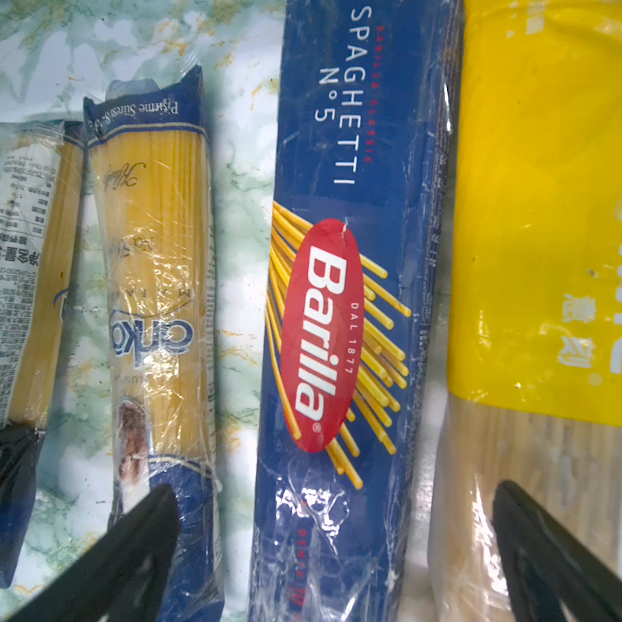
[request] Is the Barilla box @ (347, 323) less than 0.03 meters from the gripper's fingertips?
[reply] no
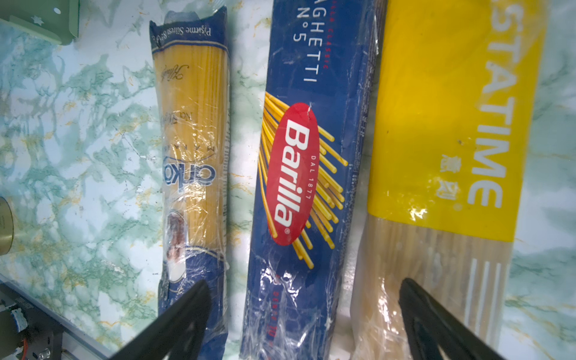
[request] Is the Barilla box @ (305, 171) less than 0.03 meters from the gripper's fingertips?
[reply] no
